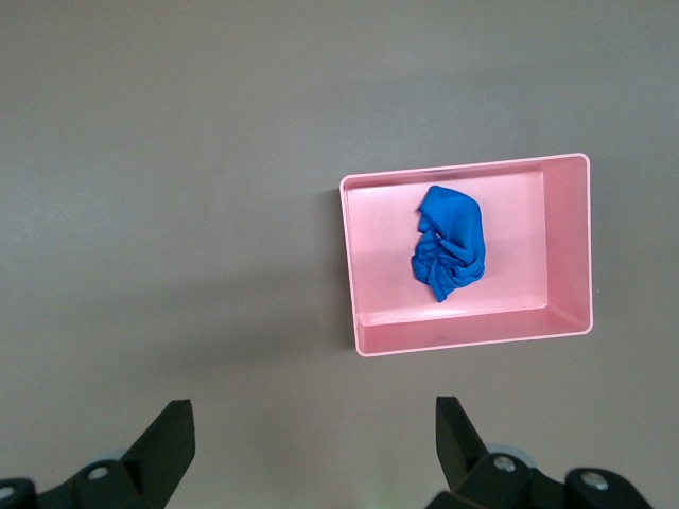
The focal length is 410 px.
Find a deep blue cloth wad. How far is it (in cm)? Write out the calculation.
Location: (449, 260)
Edges: (446, 297), (452, 189)
Apparent size = sqrt((452 - 446)^2 + (297 - 189)^2) = 108 px
Actual size: about 16.1 cm
Depth = focal length * actual size / apparent size = 410 * 16.1 / 108 = 61.1 cm
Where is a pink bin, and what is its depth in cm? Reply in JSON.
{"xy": [534, 292], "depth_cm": 64.0}
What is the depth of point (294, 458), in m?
0.68
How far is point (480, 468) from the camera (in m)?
0.10
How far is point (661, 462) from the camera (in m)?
0.68
